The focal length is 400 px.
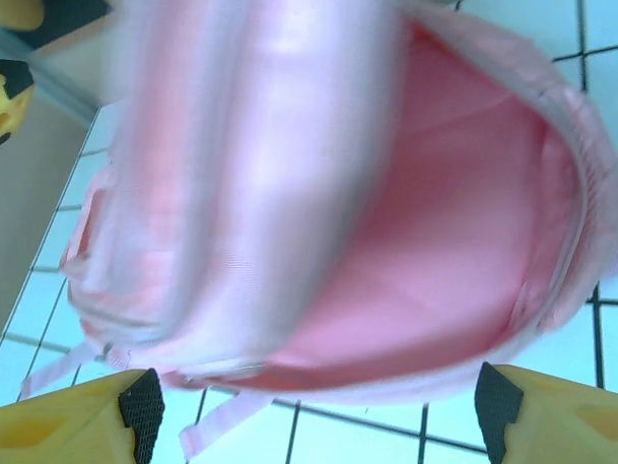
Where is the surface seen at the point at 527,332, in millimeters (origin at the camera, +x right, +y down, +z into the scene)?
(130, 60, 236)

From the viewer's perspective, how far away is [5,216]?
2.017ft

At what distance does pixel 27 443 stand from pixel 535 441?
9.0 cm

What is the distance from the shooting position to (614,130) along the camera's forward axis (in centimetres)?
28.4

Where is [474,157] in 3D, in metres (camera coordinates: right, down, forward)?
(0.118, -0.053, 0.286)

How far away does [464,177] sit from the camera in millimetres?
282

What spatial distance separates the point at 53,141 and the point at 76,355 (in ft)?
1.299

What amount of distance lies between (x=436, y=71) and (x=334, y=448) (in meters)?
0.296

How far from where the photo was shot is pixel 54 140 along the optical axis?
26.72 inches

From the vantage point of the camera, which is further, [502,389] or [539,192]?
[539,192]

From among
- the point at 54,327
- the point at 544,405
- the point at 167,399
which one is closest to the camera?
the point at 544,405

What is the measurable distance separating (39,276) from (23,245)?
0.257ft

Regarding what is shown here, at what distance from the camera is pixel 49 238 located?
615 millimetres

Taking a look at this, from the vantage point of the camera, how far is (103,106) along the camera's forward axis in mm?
707

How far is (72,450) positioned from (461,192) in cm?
26.7

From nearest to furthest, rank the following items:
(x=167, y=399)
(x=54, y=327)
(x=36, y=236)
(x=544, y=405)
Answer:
(x=544, y=405) < (x=167, y=399) < (x=54, y=327) < (x=36, y=236)

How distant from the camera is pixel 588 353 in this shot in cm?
24.0

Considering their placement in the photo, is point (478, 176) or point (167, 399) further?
point (167, 399)

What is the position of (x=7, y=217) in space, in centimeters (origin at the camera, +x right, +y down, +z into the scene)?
(-46.7, -2.2, 61.6)

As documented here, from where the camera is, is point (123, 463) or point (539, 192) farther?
point (539, 192)

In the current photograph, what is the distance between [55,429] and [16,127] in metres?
0.223

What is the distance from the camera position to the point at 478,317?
25.0 centimetres

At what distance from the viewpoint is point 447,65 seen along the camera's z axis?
0.309 m
